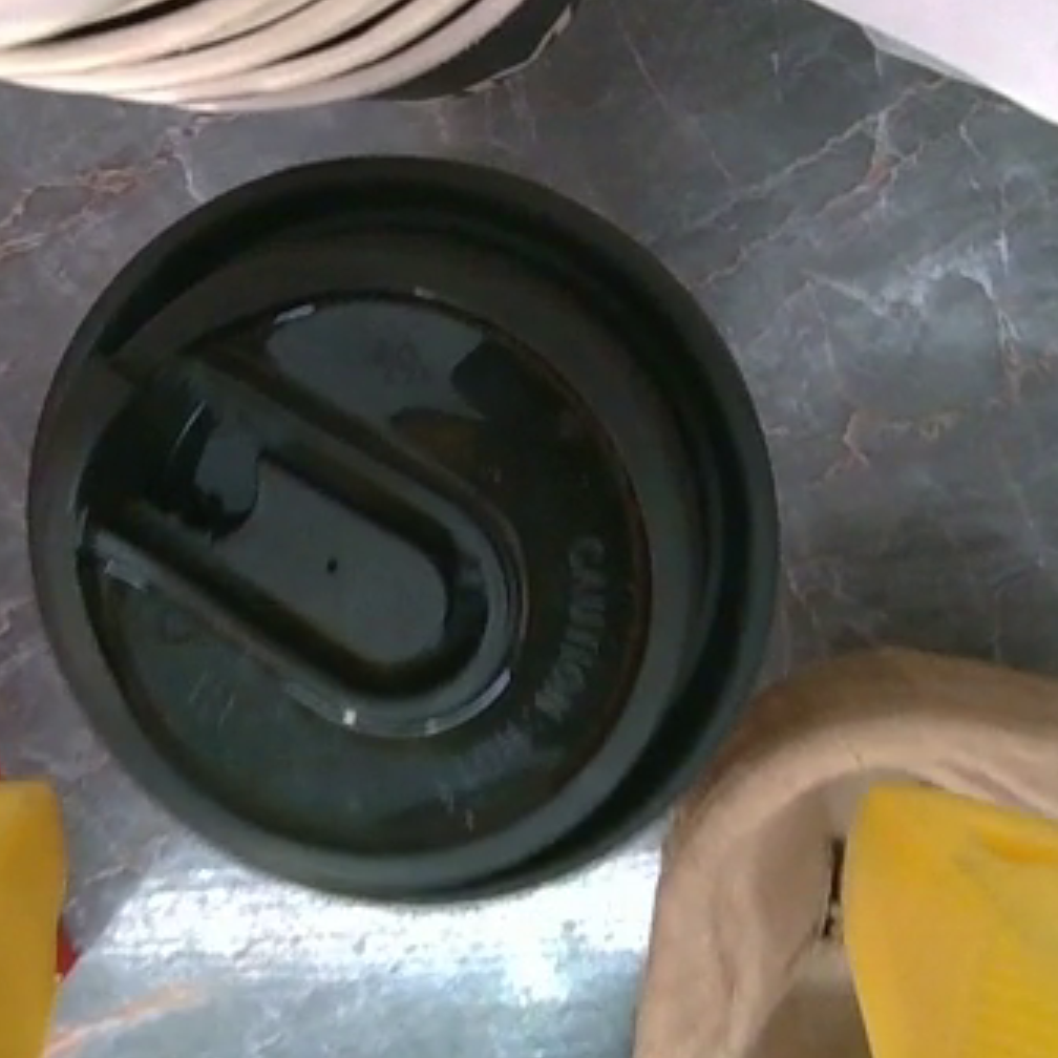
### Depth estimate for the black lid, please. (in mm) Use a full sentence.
The distance from the camera to the black lid is 130 millimetres.

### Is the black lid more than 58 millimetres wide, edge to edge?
yes

